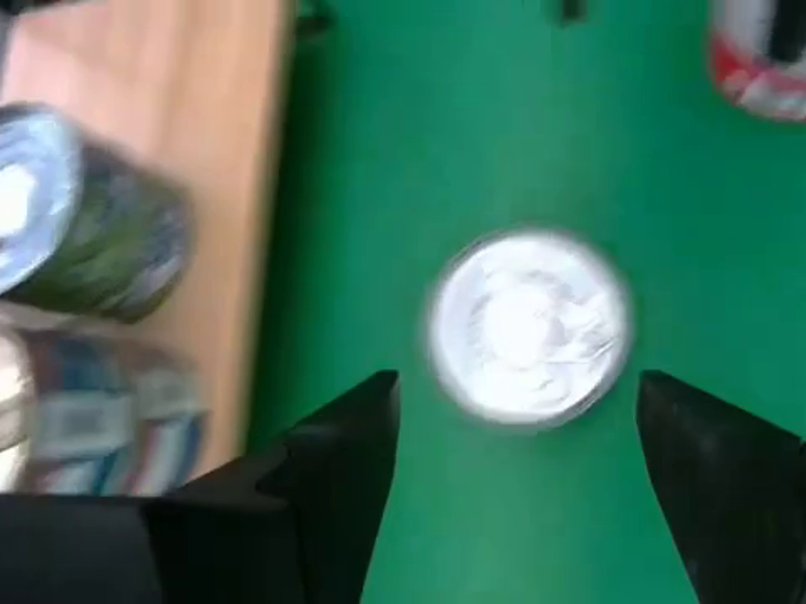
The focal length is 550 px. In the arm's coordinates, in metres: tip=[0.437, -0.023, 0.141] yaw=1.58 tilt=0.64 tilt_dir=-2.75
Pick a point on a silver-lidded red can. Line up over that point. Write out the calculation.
Silver-lidded red can: pixel (528, 328)
Spot straight below the gripper: (565, 418)
Gap right in the image ≈ -0.014 m
Gap up in the image ≈ 0.036 m
Image right, in the arm's axes = (cos(yaw), sin(yaw)) = (cos(1.58), sin(1.58)) = (-0.009, 1.000)
Image up, in the arm's axes = (-sin(yaw), cos(yaw)) = (-1.000, -0.009)
Move = gap right * image right + gap up * image up = -0.014 * (-0.009, 1.000) + 0.036 * (-1.000, -0.009) = (-0.036, -0.014) m
Goal = tip + move = (0.437, -0.023) + (-0.036, -0.014) = (0.401, -0.037) m
Length of the move = sqrt((-0.036)^2 + (-0.014)^2) = 0.039 m
Lined up to begin with (within 0.02 m)? 0.039 >= 0.02, so no
